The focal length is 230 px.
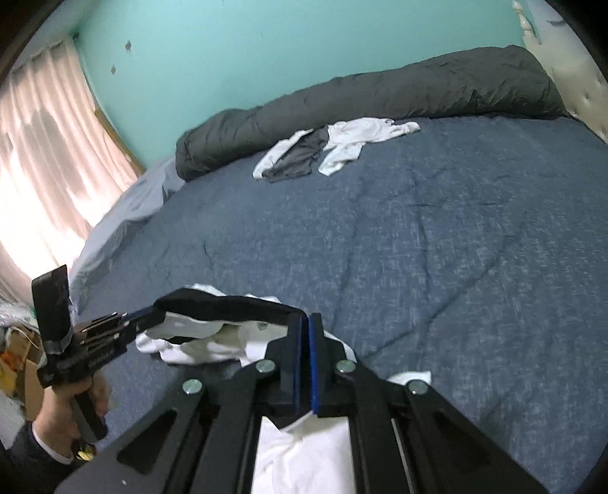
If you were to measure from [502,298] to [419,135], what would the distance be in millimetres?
562

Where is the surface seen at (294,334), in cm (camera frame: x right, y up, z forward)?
(-0.4, -3.4, 10.3)

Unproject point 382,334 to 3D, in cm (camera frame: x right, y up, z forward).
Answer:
(9.0, -8.6, 24.7)

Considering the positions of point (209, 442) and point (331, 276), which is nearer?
point (209, 442)

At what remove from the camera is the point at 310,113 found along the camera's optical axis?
74.1cm

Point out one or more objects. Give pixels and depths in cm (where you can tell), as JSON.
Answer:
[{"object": "black band", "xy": [228, 307]}, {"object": "white garment", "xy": [197, 342], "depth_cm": 27.3}, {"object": "rolled dark duvet", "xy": [380, 98], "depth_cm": 63.9}, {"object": "curtained window", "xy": [45, 152]}]

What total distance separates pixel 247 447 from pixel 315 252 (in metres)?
0.34

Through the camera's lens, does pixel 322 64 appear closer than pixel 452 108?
No

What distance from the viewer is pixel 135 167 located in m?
1.49

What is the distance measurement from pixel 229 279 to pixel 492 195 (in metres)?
0.51

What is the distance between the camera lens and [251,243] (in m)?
0.47

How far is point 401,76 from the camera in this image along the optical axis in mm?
596

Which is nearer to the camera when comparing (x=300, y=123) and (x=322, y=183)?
(x=322, y=183)

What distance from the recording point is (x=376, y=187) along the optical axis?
1.488 ft

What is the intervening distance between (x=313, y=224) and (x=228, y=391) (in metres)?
0.38

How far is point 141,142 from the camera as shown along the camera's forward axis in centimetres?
135.6

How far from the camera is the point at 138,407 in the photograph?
0.27 metres

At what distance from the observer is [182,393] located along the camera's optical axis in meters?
0.06
